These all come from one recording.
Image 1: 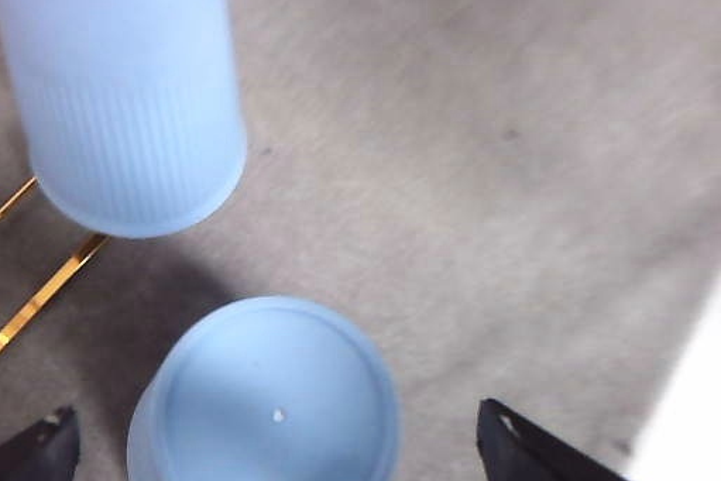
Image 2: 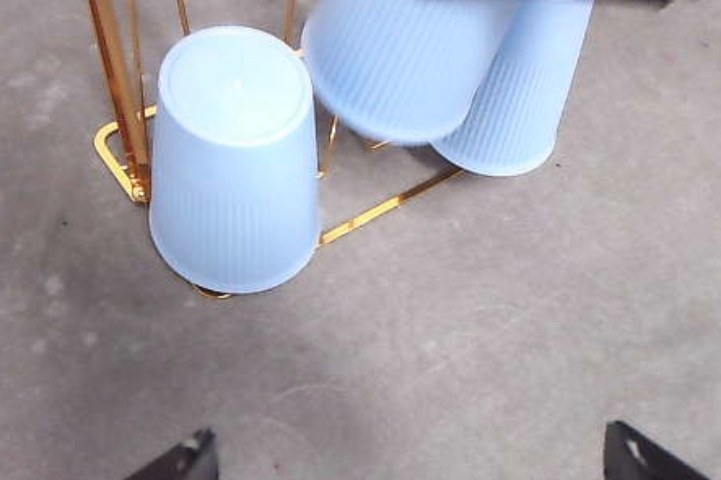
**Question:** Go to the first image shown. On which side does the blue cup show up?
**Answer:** left

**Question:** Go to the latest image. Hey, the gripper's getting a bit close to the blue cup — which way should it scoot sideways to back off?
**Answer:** right

